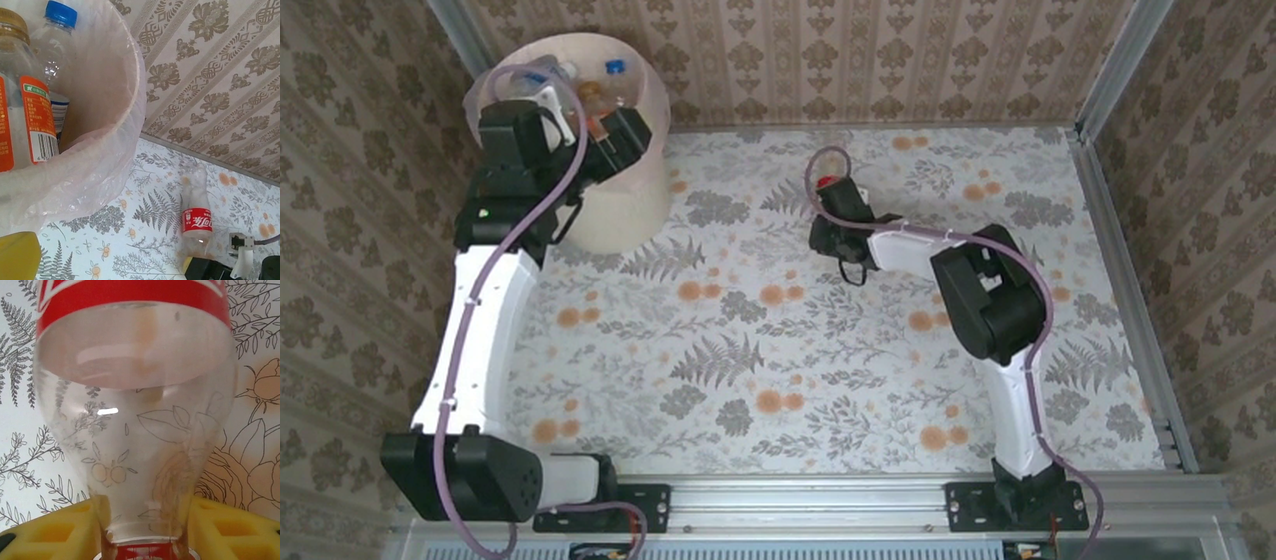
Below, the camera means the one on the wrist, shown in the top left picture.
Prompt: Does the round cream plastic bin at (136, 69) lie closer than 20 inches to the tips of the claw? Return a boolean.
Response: True

